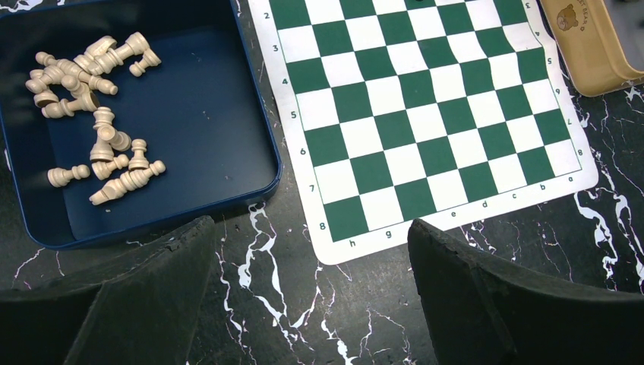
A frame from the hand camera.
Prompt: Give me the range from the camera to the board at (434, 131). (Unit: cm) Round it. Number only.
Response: 34

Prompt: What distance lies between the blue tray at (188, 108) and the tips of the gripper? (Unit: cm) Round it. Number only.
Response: 22

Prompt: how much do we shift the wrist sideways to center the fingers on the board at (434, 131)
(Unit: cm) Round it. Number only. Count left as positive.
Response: -13

